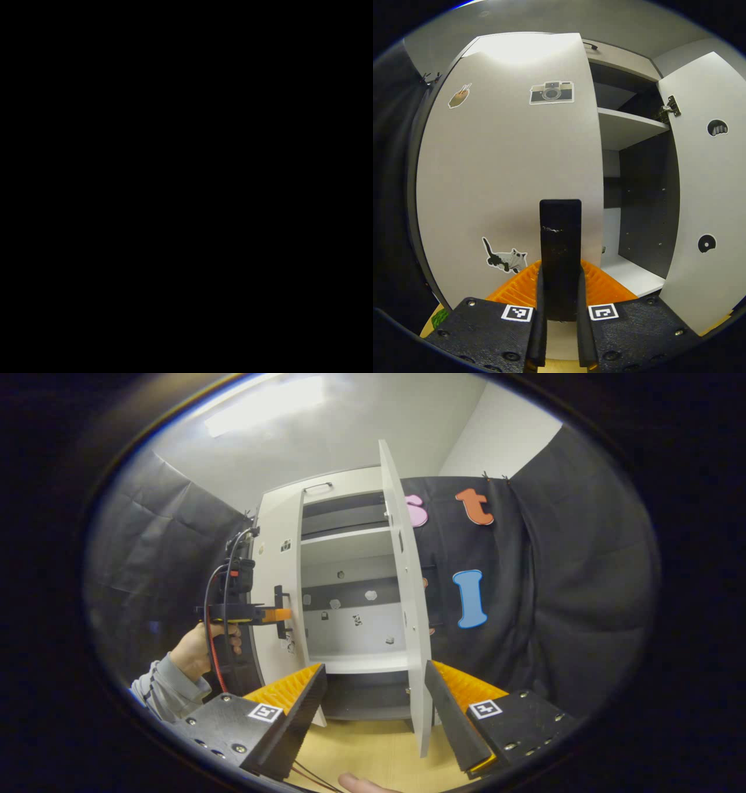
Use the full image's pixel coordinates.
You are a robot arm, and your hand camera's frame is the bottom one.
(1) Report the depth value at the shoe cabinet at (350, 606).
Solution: Somewhere near 72.3 centimetres.
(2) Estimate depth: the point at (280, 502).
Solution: It's 50.4 centimetres away.
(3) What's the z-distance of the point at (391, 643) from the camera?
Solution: The point at (391, 643) sits about 68.9 centimetres away.
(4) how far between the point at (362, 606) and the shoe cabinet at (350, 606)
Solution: Looks like 4.9 centimetres.
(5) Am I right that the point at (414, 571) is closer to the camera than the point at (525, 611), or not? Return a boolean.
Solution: True
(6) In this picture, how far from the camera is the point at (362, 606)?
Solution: It's 71.7 centimetres away.
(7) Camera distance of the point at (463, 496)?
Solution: It's roughly 78.2 centimetres from the lens.
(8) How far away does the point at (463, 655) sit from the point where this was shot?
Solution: Around 75.8 centimetres.
